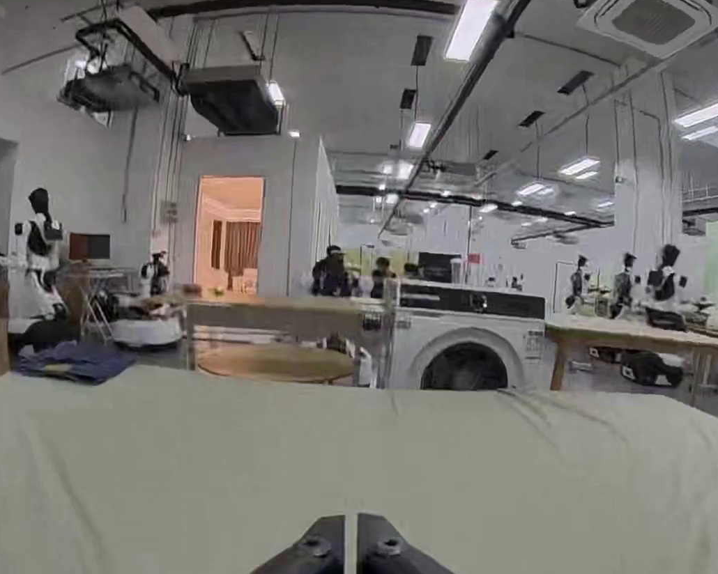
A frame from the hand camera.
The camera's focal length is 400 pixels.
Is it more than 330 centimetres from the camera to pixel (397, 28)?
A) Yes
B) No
A
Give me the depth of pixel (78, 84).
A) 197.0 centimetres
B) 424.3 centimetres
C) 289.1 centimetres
B
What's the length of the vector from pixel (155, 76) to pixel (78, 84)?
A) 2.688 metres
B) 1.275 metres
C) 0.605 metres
B
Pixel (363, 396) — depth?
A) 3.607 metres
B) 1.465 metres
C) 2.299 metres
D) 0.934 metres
D
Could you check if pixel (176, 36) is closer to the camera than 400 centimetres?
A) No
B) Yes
A
